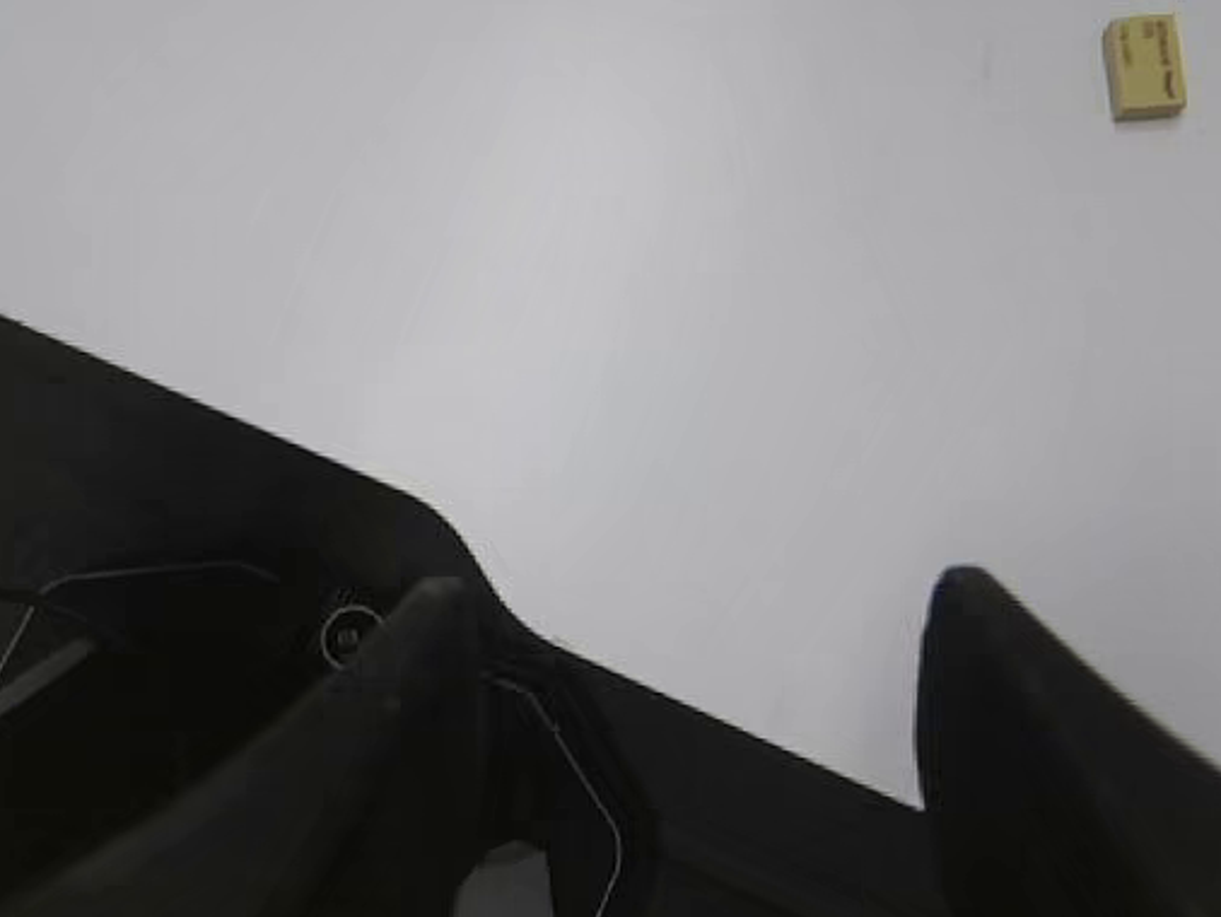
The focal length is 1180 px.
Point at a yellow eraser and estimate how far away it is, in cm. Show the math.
Location: (1147, 73)
Endpoints: (1138, 18), (1152, 116)
Span in the image = √((1152 − 1138)² + (116 − 18)²) = 99 px
Real span ≈ 3.3 cm
Distance = focal length × real span / span in the image = 1180 × 3.3 / 99 = 39.3 cm
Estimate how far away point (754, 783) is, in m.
1.067
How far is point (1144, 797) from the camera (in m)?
0.079
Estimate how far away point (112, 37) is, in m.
0.401
